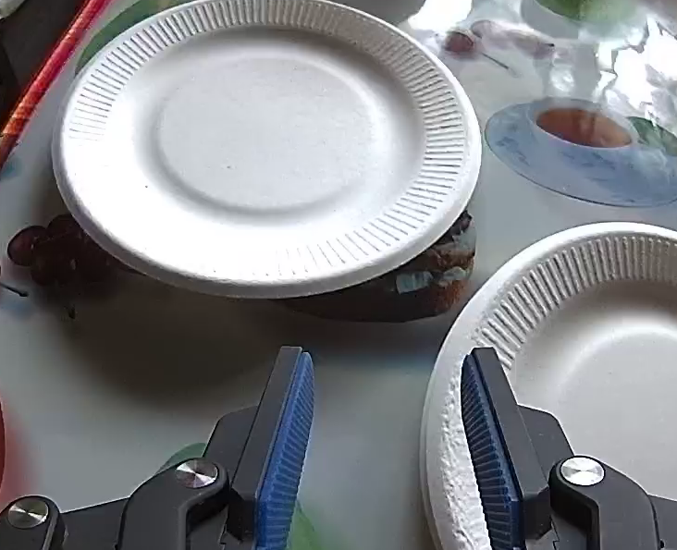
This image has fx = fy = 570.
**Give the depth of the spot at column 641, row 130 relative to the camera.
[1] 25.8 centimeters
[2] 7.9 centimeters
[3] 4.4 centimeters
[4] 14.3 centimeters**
[1] 25.8 centimeters

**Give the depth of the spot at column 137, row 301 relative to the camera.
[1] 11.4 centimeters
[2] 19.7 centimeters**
[2] 19.7 centimeters

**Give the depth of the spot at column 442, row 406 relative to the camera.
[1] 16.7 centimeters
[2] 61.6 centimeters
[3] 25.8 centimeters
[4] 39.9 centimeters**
[1] 16.7 centimeters

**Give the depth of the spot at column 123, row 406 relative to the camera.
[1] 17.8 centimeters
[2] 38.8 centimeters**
[1] 17.8 centimeters

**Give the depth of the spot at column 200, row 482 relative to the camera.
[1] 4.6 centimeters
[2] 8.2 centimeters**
[2] 8.2 centimeters

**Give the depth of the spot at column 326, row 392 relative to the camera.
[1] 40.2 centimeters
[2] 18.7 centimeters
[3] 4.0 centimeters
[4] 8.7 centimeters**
[2] 18.7 centimeters

